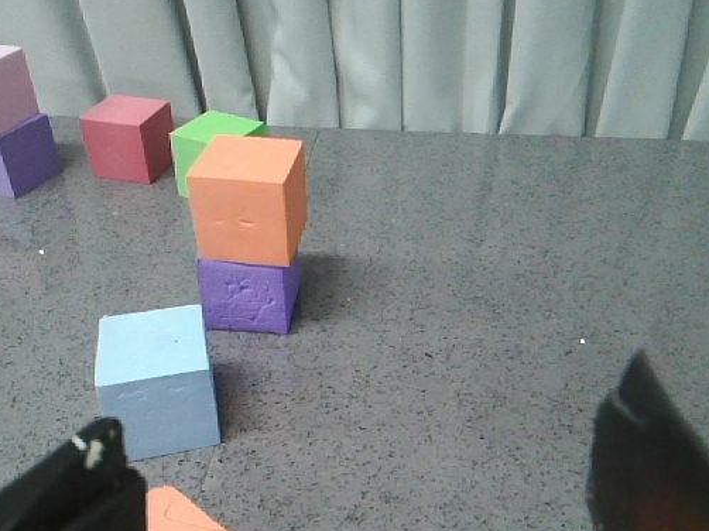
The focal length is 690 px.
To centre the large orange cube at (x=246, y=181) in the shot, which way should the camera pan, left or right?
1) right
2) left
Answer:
2
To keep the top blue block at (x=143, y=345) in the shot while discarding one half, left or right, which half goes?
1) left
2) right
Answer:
2
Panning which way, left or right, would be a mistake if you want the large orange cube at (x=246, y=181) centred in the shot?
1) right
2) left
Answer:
1
